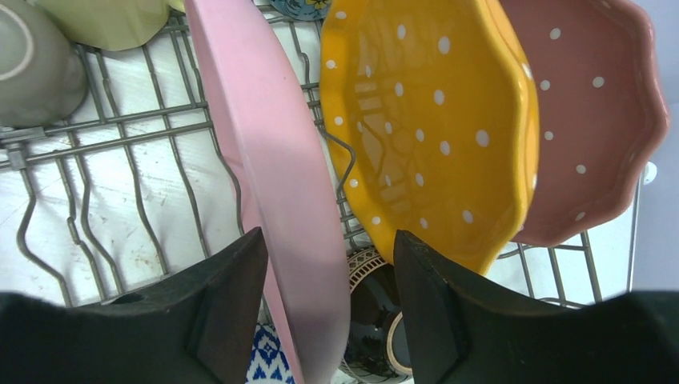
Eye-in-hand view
- Which has more distance from the camera: the pink plate at <280, 159> or the reddish dotted scalloped plate at <592, 127>?
- the reddish dotted scalloped plate
- I'm trying to figure out if the orange dotted plate at <423, 135> or the point at <466, 282> is closer to the camera. Which?
- the point at <466, 282>
- What's the distance to the point at <211, 294> from the camera position?
- 8.2 centimetres
